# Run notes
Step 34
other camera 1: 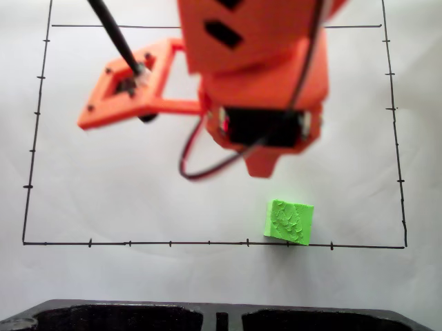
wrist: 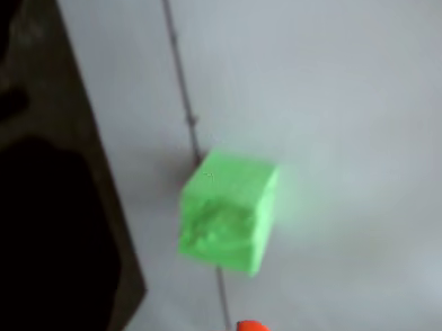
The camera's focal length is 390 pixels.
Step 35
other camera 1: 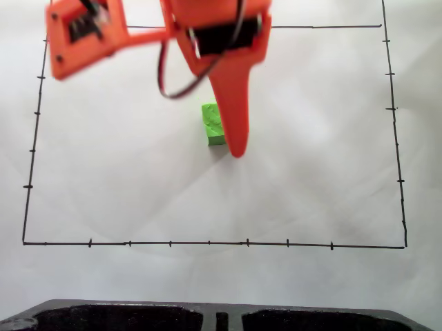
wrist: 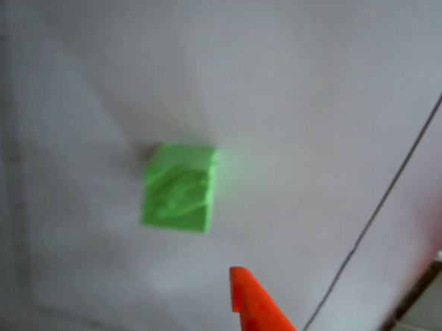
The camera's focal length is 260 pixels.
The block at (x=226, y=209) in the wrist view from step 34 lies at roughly 12.7 cm from the camera.
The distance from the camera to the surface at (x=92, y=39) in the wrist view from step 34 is 14.4 cm.
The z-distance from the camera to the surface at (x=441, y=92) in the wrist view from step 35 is 11.9 cm.
